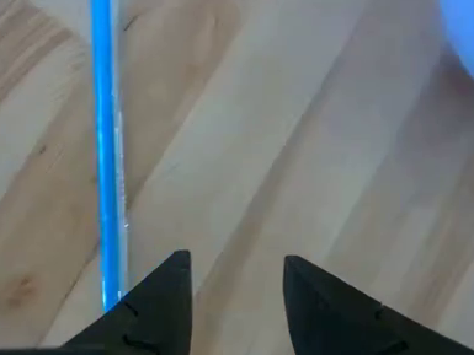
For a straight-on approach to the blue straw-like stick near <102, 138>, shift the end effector 5.1 cm to the left and 2.5 cm up.
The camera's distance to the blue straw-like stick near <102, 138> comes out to 15.6 cm.
